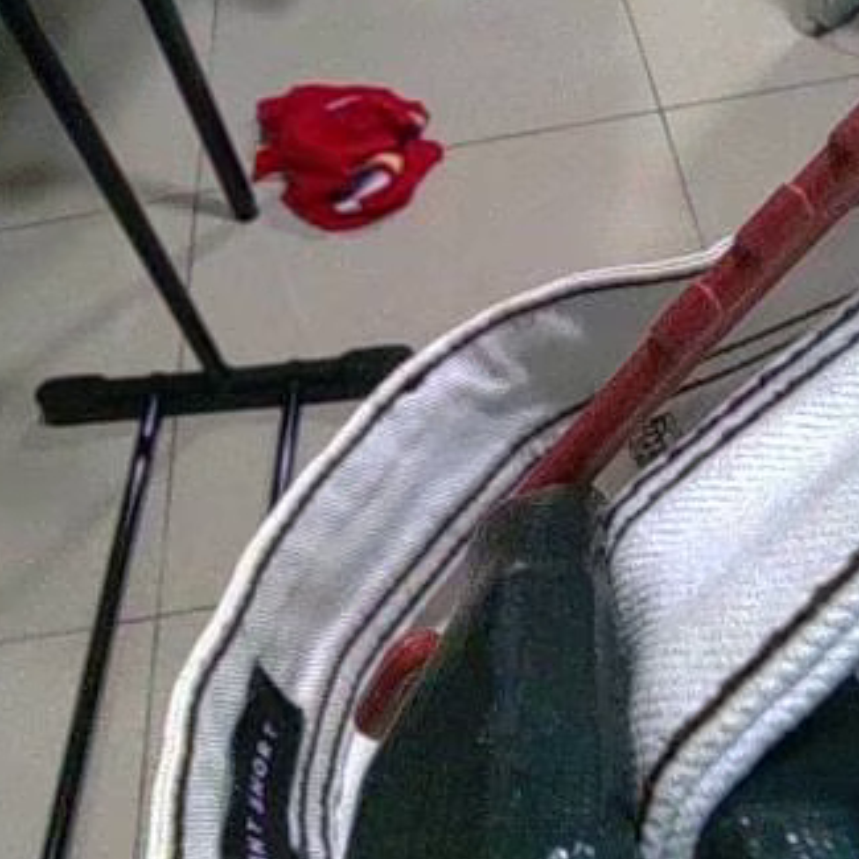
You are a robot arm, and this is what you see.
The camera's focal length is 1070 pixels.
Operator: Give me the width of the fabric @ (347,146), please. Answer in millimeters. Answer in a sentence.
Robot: It's about 194 millimetres across.
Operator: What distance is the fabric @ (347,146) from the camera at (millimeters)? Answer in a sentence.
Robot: The depth is 1084 millimetres.
